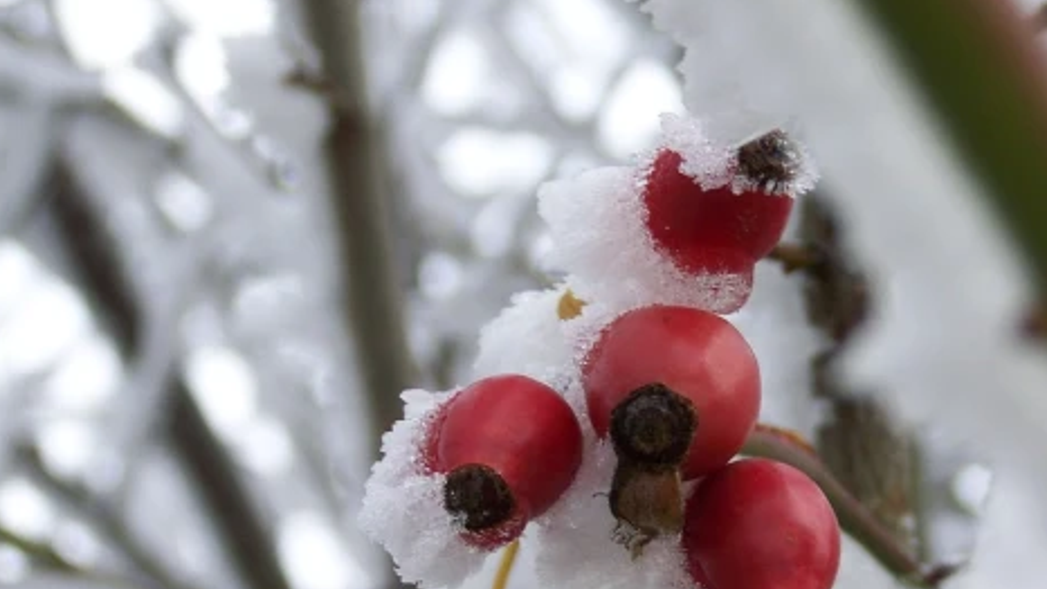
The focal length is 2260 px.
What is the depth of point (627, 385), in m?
0.151
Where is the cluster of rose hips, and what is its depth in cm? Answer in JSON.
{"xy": [666, 414], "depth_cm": 14.7}
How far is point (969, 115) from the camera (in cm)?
9.8
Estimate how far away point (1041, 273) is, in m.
0.098
